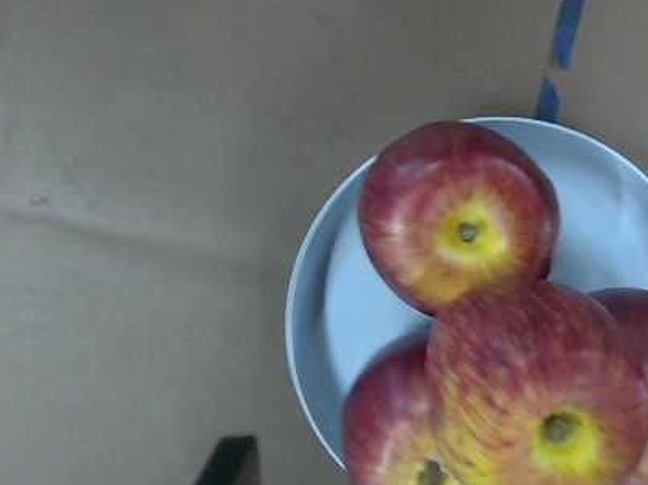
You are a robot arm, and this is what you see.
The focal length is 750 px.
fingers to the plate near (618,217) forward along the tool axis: 18 cm
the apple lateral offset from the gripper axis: right 2 cm
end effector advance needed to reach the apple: 7 cm
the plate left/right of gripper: right
